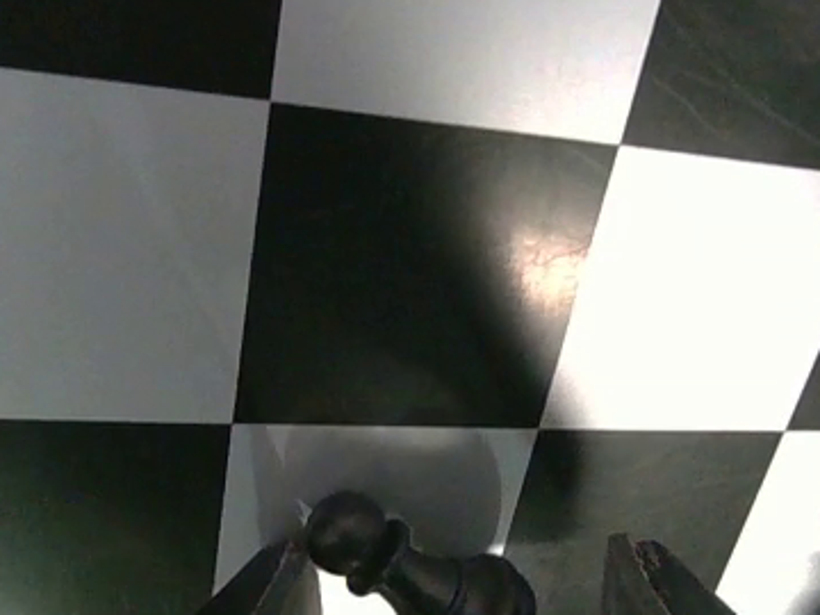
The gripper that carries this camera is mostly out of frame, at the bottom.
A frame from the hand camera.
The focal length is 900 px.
Which direction and how far sideways to align the fingertips with the board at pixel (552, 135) in cm? Answer in a sentence. Seen from the wrist camera, the board is offset from the fingertips by 0.8 cm right.
As the gripper's camera sees it, which way, up or down, to aim at the board? Answer in a sentence. For pointing at the board, the required shift in the wrist image is up.
How far am I from the black pawn at pixel (465, 609), measured at the fingertips in cm? Answer in a sentence. The distance from the fingertips to the black pawn at pixel (465, 609) is 0.3 cm.
